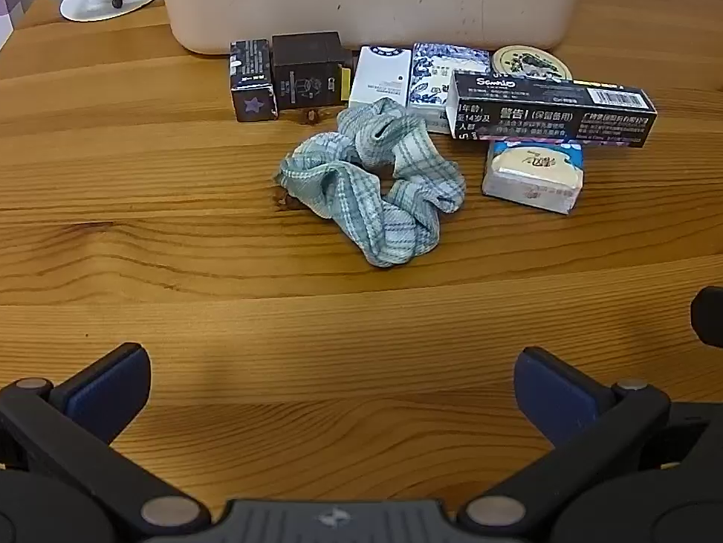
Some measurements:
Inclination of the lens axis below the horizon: 55°
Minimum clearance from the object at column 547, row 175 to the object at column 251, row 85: 0.12 metres
